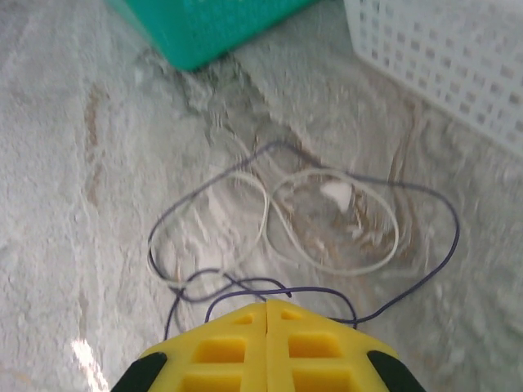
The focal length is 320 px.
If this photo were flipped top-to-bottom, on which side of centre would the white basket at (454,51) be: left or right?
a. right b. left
a. right
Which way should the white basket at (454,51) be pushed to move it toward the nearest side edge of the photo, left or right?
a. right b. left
a. right
